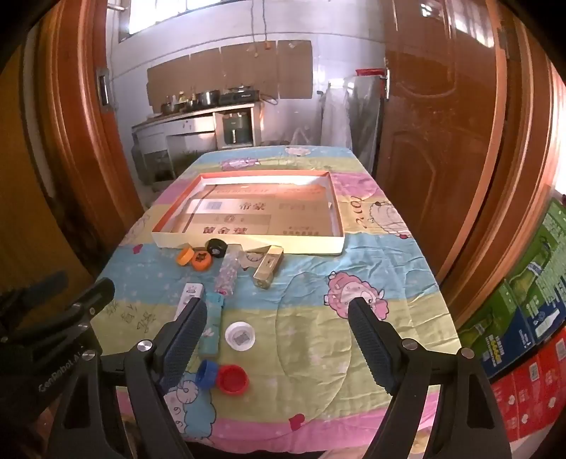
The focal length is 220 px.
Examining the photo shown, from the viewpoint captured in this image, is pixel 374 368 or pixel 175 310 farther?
pixel 175 310

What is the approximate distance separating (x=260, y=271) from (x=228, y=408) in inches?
6.39

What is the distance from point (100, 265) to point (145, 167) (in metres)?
2.075

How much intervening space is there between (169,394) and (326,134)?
1668mm

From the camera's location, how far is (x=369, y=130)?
54.83 inches

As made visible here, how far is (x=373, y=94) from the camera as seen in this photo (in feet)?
3.735

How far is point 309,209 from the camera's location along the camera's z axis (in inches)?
15.15

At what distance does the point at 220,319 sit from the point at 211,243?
0.117 m

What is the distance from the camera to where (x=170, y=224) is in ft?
1.190

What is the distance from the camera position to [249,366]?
7.42 inches

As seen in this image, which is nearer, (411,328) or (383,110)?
(411,328)

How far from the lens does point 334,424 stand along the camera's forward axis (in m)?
0.138

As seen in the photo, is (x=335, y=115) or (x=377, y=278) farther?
(x=335, y=115)

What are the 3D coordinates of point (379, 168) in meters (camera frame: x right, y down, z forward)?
(0.591, -0.431, 1.142)

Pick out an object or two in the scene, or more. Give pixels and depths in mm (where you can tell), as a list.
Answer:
- black ring (217, 246)
- red cap (232, 379): 174 mm
- gold bar-shaped box (269, 269): 267 mm
- shallow cardboard tray (248, 245): 305 mm
- blue cap (207, 373): 164 mm
- clear patterned tube (228, 274)

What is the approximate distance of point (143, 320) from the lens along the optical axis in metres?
0.225

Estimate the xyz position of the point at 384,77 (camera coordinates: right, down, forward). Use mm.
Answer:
(540, -841, 780)

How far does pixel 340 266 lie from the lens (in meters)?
0.284
